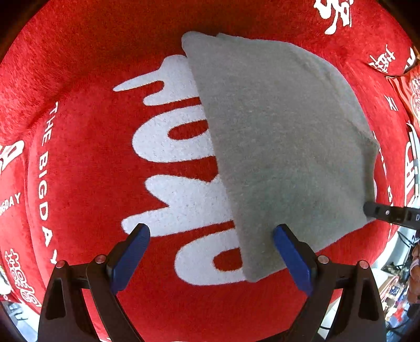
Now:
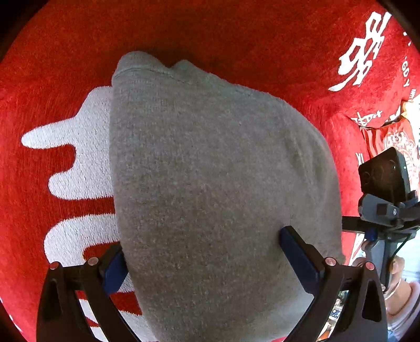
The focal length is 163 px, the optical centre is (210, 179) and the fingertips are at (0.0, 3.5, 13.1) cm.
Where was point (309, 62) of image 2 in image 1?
[295, 14]
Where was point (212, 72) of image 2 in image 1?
[238, 35]
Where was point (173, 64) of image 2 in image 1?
[215, 36]
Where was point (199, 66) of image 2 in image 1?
[230, 34]
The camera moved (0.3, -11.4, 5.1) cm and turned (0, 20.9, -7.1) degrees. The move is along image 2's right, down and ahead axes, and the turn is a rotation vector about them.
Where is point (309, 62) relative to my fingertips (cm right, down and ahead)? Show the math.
In image 1: (295, 14)
Lens distortion: too large to triangulate
Depth by eye ≈ 11.9 cm
Right of the camera ≈ 10.7 cm
Down from the camera ≈ -12.7 cm
Offset = (right, down, depth) − fingertips = (10.7, -12.7, 11.9) − (0.0, 3.5, 13.1) = (10.7, -16.2, -1.2) cm
Would the fingertips close on that exact spot? no
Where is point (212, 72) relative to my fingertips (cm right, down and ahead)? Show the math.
In image 1: (238, 35)
Lens distortion: too large to triangulate
Depth by eye ≈ 14.6 cm
Right of the camera ≈ 0.1 cm
Down from the camera ≈ -11.2 cm
Offset = (right, down, depth) − fingertips = (0.1, -11.2, 14.6) − (0.0, 3.5, 13.1) = (0.1, -14.7, 1.5) cm
Would the fingertips close on that exact spot? no
